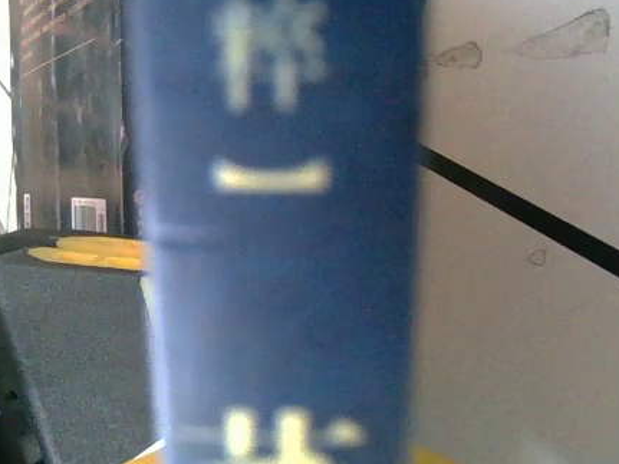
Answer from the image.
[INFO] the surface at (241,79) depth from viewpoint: 4.4 cm
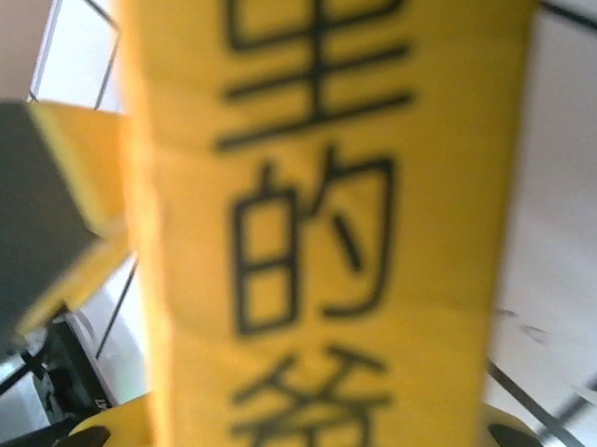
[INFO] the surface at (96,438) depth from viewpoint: 6.0 cm
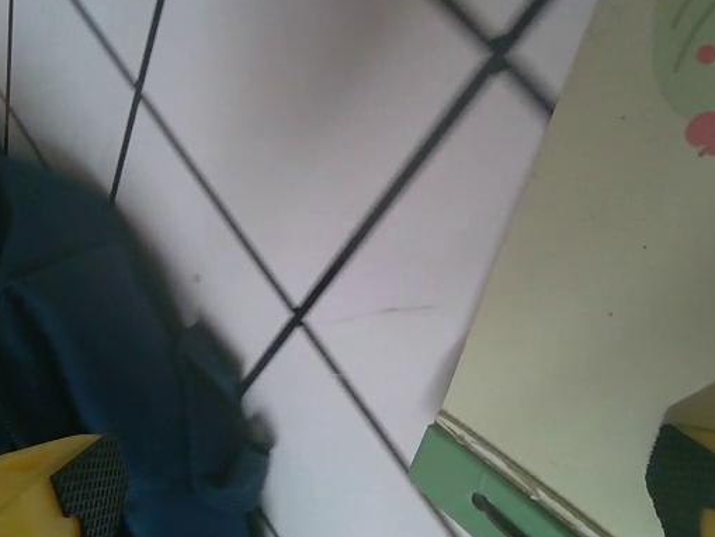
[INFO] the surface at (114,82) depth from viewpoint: 20.5 cm
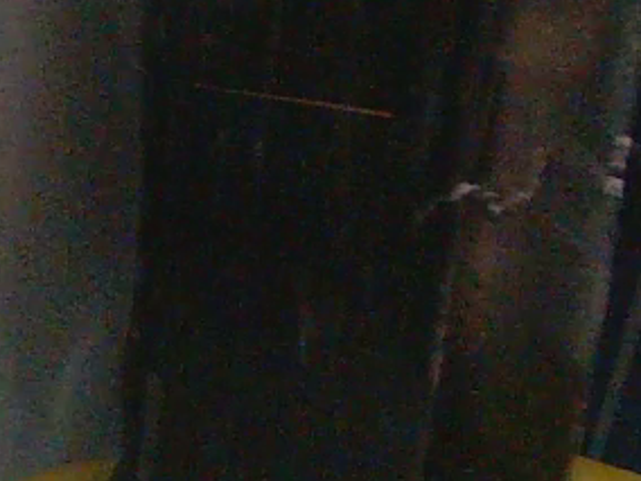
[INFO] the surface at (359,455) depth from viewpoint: 7.3 cm
